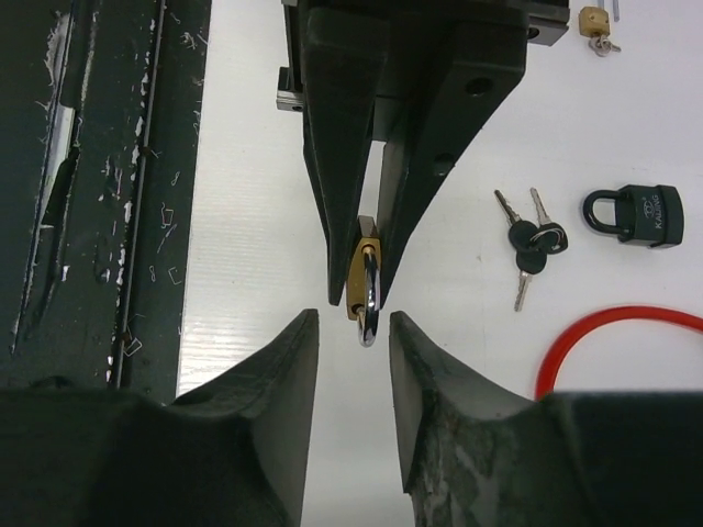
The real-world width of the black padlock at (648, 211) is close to 5.3 centimeters.
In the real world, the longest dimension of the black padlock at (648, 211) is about 8.9 centimeters.
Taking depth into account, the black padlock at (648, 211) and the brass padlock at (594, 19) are 20.9 centimeters apart.
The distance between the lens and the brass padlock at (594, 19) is 43.1 centimeters.
